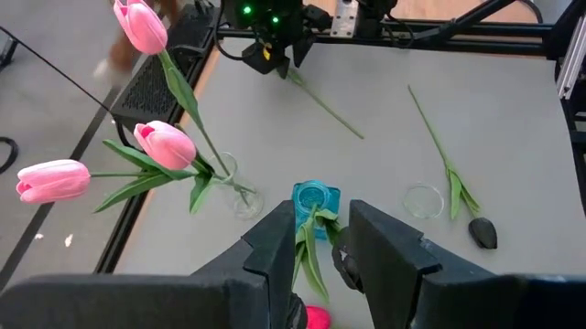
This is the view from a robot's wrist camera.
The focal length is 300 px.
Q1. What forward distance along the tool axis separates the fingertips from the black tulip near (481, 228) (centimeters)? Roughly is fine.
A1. ~28 cm.

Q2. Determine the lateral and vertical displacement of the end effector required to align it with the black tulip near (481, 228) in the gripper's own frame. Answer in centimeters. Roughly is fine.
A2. 26 cm to the right and 18 cm down.

